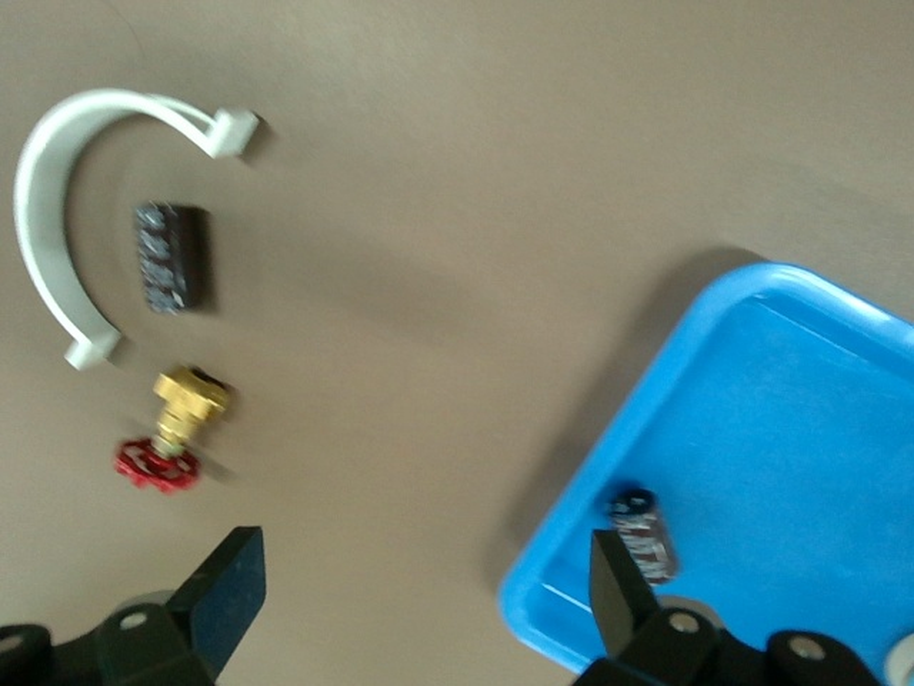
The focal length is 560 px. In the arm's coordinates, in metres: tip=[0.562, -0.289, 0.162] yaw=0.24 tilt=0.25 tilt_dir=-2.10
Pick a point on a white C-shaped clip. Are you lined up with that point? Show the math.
White C-shaped clip: at (74, 120)
Spot straight below the gripper: (494, 379)
Offset right in the picture ≈ -0.235 m
Offset up in the picture ≈ 0.148 m
Picture right, in the arm's axes = (cos(yaw), sin(yaw)) = (cos(0.24), sin(0.24)) = (0.971, 0.238)
Picture up, in the arm's axes = (-sin(yaw), cos(yaw)) = (-0.238, 0.971)
Move = offset right × picture right + offset up × picture up = -0.235 × (0.971, 0.238) + 0.148 × (-0.238, 0.971) = (-0.263, 0.088) m
New position = tip + move = (0.562, -0.289) + (-0.263, 0.088) = (0.299, -0.201) m
Length of the move = √((-0.263)² + 0.088²) = 0.277 m
Lined up (within 0.02 m)? 0.277 ≥ 0.02, so no
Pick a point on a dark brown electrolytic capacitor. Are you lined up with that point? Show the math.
Dark brown electrolytic capacitor: at (636, 515)
Spot straight below the gripper: (494, 379)
Offset right in the picture ≈ 0.081 m
Offset up in the picture ≈ -0.068 m
Picture right, in the arm's axes = (cos(yaw), sin(yaw)) = (cos(0.24), sin(0.24)) = (0.971, 0.238)
Picture up, in the arm's axes = (-sin(yaw), cos(yaw)) = (-0.238, 0.971)
Move = offset right × picture right + offset up × picture up = 0.081 × (0.971, 0.238) + (-0.068) × (-0.238, 0.971) = (0.095, -0.047) m
New position = tip + move = (0.562, -0.289) + (0.095, -0.047) = (0.657, -0.336) m
Length of the move = √(0.095² + (-0.047)²) = 0.106 m
Lined up (within 0.02 m)? 0.106 ≥ 0.02, so no
